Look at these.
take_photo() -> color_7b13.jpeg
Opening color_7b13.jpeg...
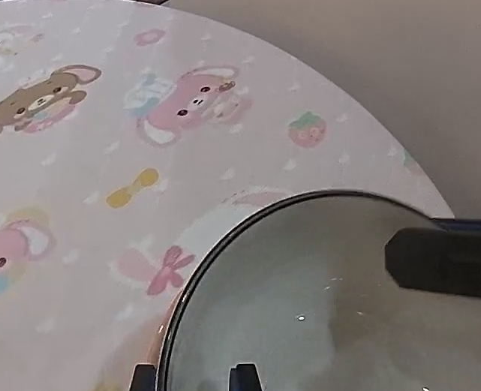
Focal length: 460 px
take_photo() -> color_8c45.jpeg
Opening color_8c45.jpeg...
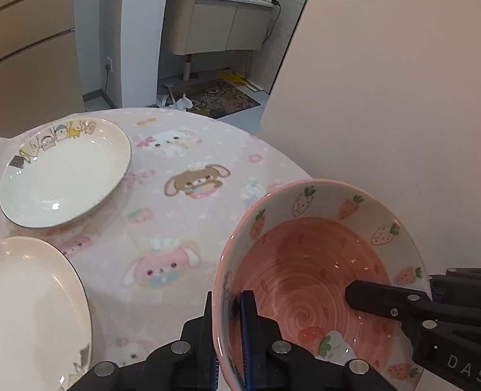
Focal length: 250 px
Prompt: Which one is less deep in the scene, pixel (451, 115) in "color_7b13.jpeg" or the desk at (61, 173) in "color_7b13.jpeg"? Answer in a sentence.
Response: That would be the desk at (61, 173) in "color_7b13.jpeg".

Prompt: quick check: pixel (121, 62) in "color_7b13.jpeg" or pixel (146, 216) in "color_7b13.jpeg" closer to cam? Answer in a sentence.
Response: Pixel (146, 216) in "color_7b13.jpeg" is closest.

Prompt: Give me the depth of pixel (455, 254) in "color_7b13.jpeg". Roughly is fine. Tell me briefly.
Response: Roughly 12 cm from the viewpoint.

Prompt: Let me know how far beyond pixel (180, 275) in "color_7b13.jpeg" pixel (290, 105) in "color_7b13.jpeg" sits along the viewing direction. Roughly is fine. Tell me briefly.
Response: 9 cm.

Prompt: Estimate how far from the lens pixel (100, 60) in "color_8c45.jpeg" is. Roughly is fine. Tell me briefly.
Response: About 134 cm from the camera.

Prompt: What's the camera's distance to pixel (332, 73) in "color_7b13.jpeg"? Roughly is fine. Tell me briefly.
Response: 49 cm, roughly.

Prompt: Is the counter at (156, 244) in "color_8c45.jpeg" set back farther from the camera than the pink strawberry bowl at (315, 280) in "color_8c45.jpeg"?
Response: yep

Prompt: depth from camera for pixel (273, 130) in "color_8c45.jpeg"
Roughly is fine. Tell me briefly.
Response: Approximately 59 cm.

